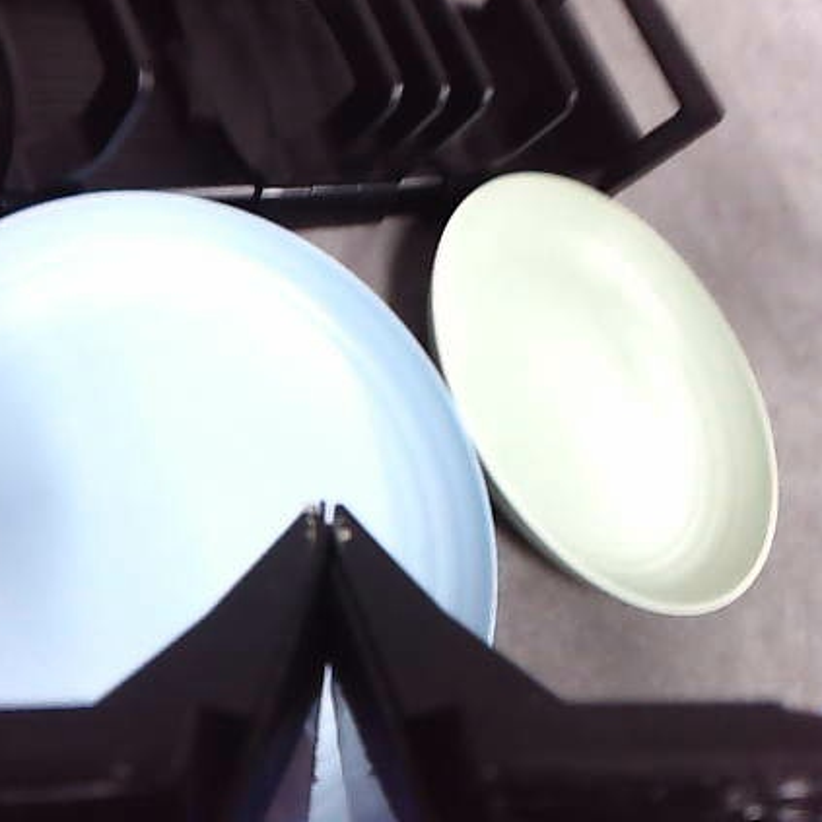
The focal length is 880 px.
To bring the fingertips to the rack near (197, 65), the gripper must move 5 cm left, 6 cm up and 23 cm forward.
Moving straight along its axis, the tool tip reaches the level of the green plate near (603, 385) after 26 cm.
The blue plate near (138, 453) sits 15 cm from the gripper's fingertips.
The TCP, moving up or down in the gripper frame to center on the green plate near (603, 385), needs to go 8 cm down.
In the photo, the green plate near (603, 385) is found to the right of the gripper.
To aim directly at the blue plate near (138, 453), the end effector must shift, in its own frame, down.
